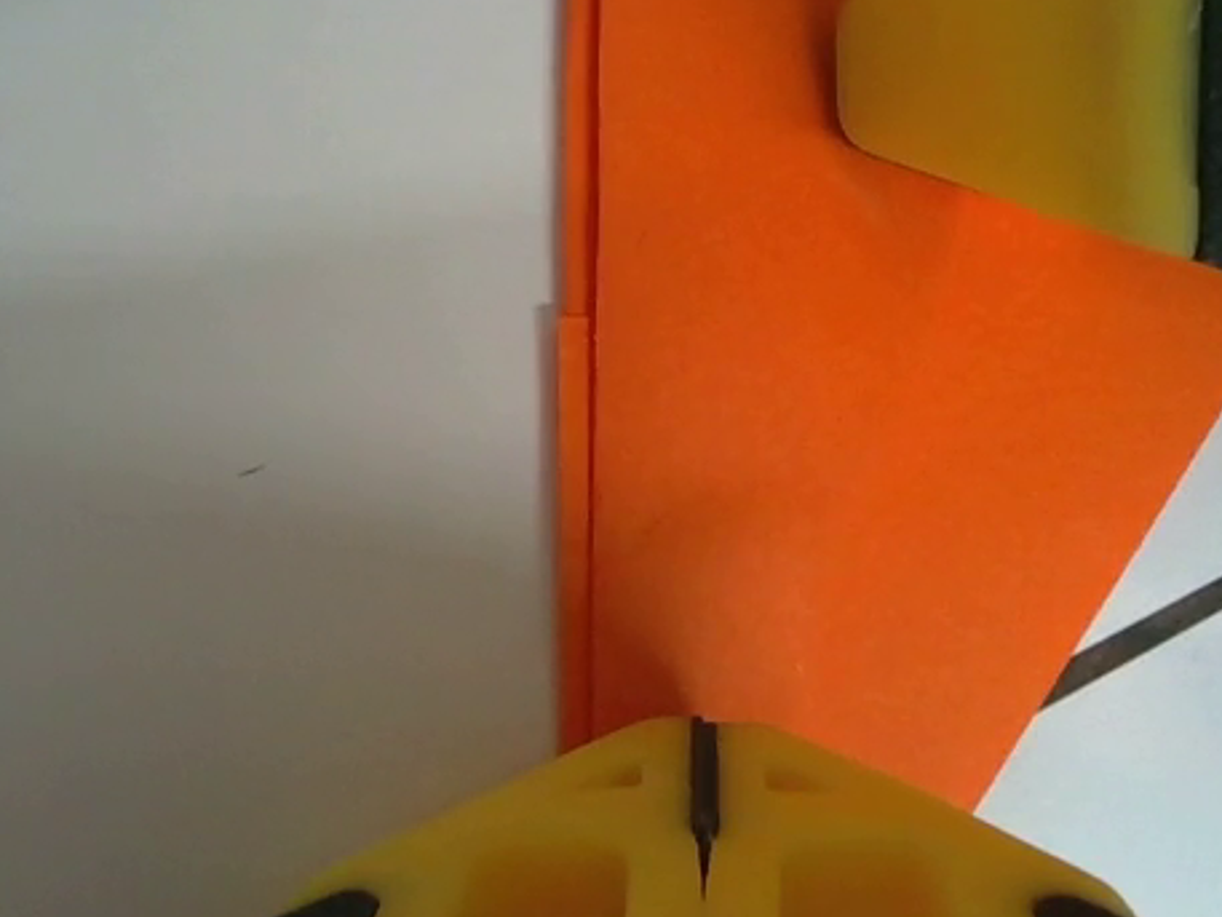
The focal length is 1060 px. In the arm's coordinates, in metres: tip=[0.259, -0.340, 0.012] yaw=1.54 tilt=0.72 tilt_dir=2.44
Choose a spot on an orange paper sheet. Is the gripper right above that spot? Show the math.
Orange paper sheet: pixel (883, 413)
Spot straight below the gripper: (684, 765)
Error right in the image ≈ 0.022 m
Error up in the image ≈ 0.034 m
Image right, in the arm's axes = (cos(yaw), sin(yaw)) = (cos(1.54), sin(1.54)) = (0.031, 1.000)
Image up, in the arm's axes = (-sin(yaw), cos(yaw)) = (-1.000, 0.031)
Move = error right × image right + error up × image up = 0.022 × (0.031, 1.000) + 0.034 × (-1.000, 0.031) = (-0.033, 0.023) m
Goal = tip + move = (0.259, -0.340) + (-0.033, 0.023) = (0.226, -0.317) m
Distance to move = √((-0.033)² + 0.023²) = 0.040 m
Lined up (within 0.02 m)? 0.040 ≥ 0.02, so no
